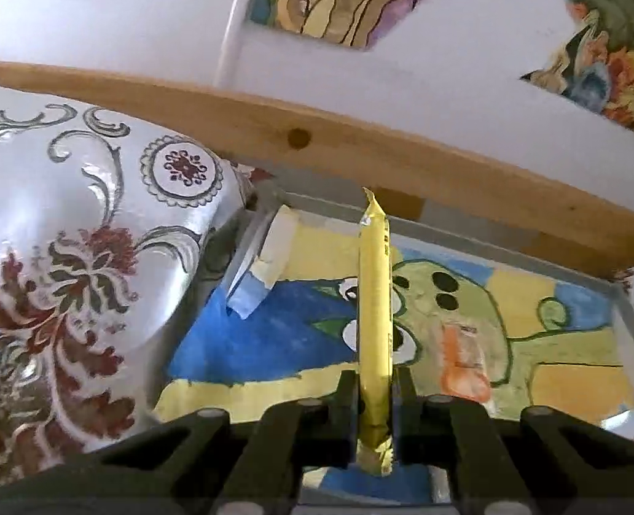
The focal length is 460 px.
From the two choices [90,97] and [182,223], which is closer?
[182,223]

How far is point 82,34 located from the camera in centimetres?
40.1

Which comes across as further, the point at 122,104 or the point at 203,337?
the point at 122,104

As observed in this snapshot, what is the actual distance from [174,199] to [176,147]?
5.7 cm

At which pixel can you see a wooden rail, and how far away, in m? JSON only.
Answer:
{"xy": [371, 139], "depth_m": 0.394}

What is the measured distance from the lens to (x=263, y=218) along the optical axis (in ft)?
1.206

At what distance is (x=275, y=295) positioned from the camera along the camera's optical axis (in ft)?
1.090

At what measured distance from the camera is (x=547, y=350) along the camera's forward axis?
336 millimetres

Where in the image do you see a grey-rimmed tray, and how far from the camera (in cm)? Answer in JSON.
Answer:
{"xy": [632, 329], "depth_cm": 34.1}

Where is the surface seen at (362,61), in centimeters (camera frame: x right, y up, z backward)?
(4.0, 19.5, -42.1)

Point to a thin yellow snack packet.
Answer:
(374,305)

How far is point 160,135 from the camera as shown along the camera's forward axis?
0.325 metres

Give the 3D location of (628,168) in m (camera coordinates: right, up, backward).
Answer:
(0.376, 0.114, -0.455)

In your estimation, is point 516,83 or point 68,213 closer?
point 68,213

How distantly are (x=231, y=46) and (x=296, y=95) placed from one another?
0.084 m

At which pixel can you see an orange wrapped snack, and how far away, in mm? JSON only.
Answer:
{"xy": [464, 367], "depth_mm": 267}

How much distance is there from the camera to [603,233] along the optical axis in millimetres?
420

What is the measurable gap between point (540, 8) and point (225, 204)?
372 millimetres

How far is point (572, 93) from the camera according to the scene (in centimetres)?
42.2

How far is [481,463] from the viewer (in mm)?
70

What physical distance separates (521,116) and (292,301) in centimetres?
31.8
